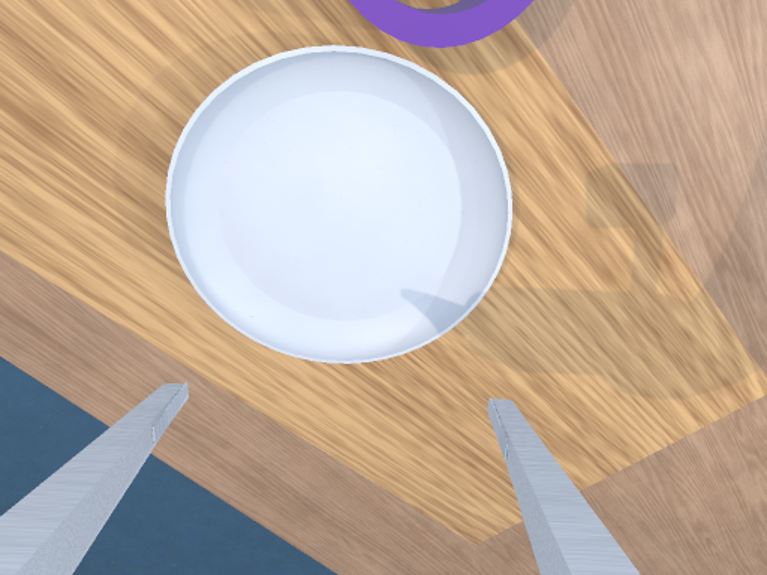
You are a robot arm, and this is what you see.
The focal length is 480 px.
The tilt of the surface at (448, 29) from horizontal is 0°.
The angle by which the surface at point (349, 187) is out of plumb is 90°.
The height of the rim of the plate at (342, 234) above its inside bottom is 1.8 centimetres.
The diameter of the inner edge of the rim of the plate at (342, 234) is 19.6 centimetres.
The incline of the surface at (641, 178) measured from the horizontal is 1°.
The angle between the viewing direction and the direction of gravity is 32°.
